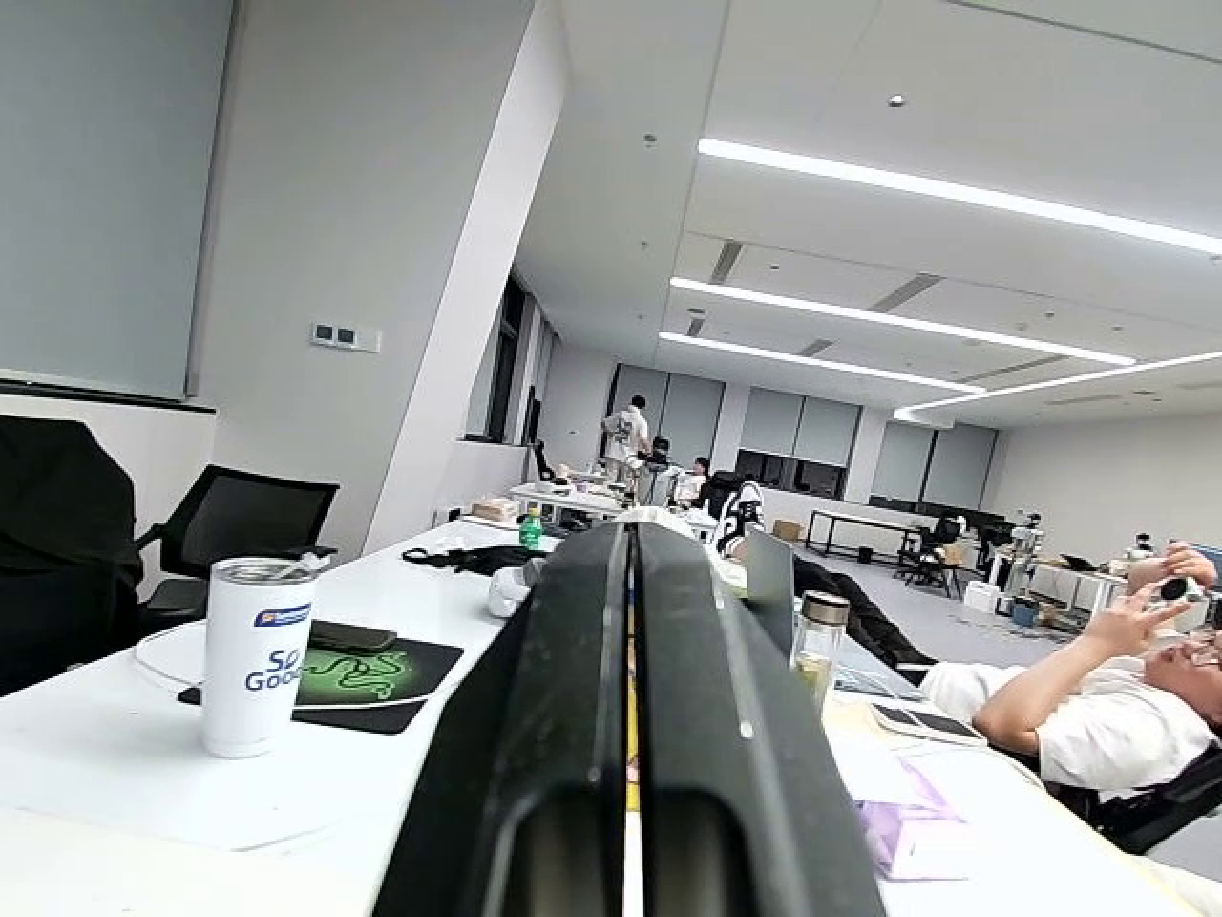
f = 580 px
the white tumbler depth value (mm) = 512
